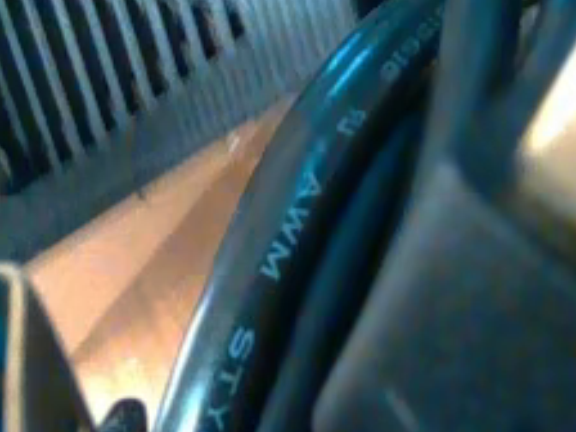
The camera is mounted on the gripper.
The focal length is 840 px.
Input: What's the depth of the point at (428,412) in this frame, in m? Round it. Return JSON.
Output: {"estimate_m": 0.07}
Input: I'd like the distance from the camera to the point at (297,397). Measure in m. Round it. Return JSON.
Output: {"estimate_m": 0.08}
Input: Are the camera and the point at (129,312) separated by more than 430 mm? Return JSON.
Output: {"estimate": true}
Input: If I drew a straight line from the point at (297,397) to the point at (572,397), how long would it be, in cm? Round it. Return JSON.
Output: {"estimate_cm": 3}
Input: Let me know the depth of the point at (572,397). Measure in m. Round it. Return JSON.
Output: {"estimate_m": 0.06}
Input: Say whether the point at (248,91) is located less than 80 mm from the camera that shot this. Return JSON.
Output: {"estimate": false}
